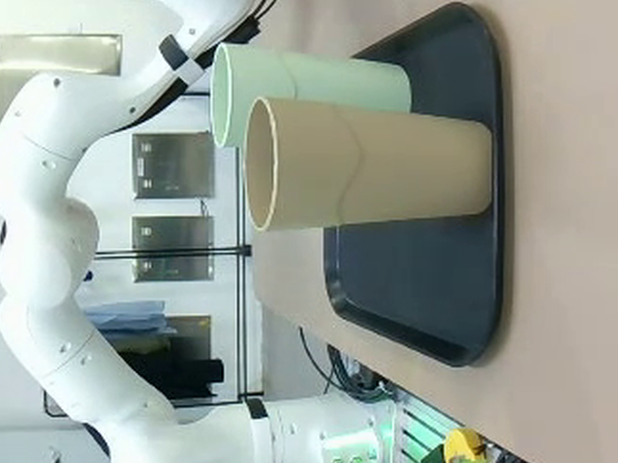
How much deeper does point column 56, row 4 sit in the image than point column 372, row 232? ~375 centimeters.
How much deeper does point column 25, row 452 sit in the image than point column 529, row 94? ~381 centimeters.
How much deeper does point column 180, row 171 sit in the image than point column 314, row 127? ~412 centimeters.
